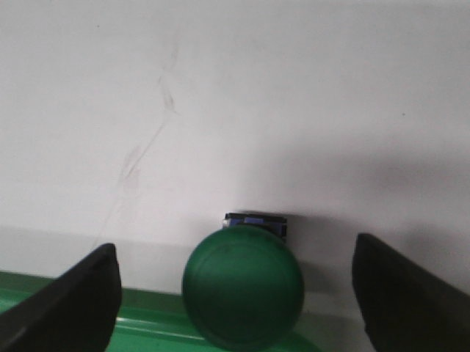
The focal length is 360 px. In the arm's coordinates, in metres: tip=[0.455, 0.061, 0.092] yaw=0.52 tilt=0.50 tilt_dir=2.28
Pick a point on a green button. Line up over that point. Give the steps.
Green button: at (244, 282)
Where the gripper would land: (242, 265)
Offset right in the picture: about 0.001 m
Offset up in the picture: about -0.005 m
Picture right, in the arm's axes = (cos(yaw), sin(yaw)) = (cos(0.52), sin(0.52)) = (0.868, 0.497)
Picture up, in the arm's axes = (-sin(yaw), cos(yaw)) = (-0.497, 0.868)
Move = offset right * picture right + offset up * picture up = 0.001 * (0.868, 0.497) + (-0.005) * (-0.497, 0.868) = (0.003, -0.004) m
Target = tip + move = (0.455, 0.061) + (0.003, -0.004) = (0.458, 0.057) m
Distance to move = sqrt(0.003^2 + (-0.004)^2) = 0.005 m
Lined up before the move (within 0.02 m)? 0.005 < 0.02, so yes
